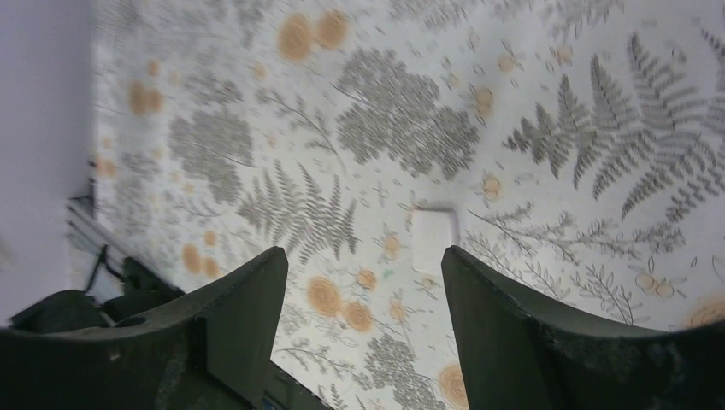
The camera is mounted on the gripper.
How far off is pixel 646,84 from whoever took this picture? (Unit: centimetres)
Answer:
20.1 centimetres
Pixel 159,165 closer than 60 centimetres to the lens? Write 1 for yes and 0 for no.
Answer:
1
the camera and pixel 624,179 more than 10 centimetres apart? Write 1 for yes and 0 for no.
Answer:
1
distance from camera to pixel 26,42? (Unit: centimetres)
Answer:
53.4 centimetres
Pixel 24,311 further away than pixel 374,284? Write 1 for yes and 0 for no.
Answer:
1
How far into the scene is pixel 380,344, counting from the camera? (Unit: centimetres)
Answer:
32.8 centimetres
